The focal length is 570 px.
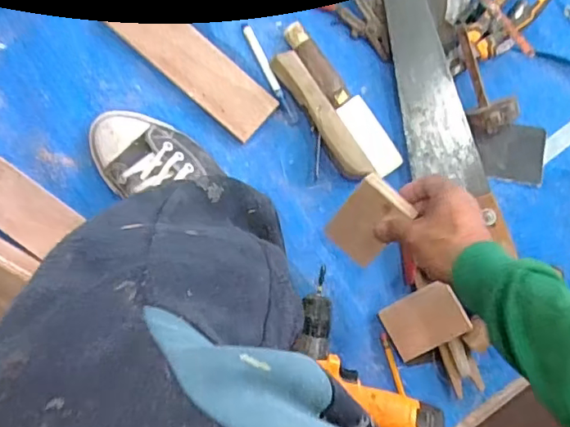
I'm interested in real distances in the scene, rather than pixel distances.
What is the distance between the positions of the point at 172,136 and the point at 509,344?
0.429 m

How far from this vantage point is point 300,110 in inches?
27.75

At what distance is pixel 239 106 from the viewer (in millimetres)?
687

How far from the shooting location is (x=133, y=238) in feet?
1.070

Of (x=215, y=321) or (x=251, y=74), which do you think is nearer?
(x=215, y=321)

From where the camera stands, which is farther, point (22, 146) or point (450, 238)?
point (22, 146)

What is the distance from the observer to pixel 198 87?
685 mm

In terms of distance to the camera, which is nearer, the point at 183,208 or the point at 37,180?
the point at 183,208

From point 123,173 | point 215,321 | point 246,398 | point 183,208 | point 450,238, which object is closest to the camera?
point 246,398

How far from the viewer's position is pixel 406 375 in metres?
0.697

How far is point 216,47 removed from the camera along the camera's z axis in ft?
2.257

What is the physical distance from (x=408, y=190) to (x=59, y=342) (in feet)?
1.520

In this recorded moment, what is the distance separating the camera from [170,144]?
0.658 m

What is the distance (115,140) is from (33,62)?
140 mm

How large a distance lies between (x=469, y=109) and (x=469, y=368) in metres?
0.322

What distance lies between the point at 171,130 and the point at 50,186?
0.524 feet

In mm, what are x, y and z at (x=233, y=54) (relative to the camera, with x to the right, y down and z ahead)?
(-63, -196, 700)

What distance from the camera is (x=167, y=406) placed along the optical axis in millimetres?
188

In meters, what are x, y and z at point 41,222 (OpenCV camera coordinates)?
(-0.281, 0.010, 0.657)

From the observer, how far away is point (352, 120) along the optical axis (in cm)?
70.5

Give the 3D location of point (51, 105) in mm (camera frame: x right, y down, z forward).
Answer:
(-277, -128, 676)

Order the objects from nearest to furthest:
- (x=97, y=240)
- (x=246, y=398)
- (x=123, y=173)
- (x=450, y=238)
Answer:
(x=246, y=398) < (x=97, y=240) < (x=450, y=238) < (x=123, y=173)

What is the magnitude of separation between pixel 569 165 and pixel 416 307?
28.1cm
